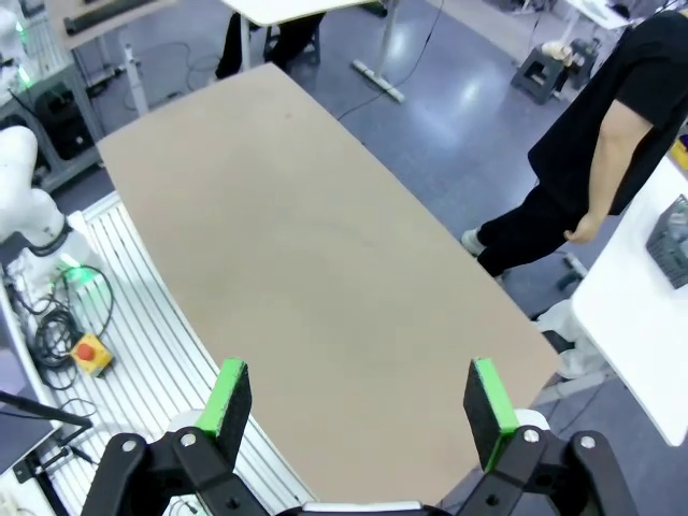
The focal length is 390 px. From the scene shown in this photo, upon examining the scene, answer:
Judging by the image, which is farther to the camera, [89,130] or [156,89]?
[156,89]

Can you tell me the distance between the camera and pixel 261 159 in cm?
93.5

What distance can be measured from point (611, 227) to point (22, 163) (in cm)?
300.5

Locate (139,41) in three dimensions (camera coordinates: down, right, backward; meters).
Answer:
(-1.840, -1.695, -2.499)

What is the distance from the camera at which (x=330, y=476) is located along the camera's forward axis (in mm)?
638

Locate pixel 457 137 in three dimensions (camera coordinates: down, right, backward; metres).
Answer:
(-0.841, 0.723, -2.381)

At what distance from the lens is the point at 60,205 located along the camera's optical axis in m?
1.78

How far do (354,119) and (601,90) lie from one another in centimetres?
169.3

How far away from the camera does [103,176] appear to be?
1.90 meters

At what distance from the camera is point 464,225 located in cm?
205.6

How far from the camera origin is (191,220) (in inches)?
32.77

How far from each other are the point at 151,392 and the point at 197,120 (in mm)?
716

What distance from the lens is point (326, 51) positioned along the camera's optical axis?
264.7 centimetres

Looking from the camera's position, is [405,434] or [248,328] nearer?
[405,434]

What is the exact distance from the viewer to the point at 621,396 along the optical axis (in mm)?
1685

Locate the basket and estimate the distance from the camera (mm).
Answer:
[672,228], 923 mm

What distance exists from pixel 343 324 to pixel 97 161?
78.12 inches

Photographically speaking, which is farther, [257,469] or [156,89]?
[156,89]
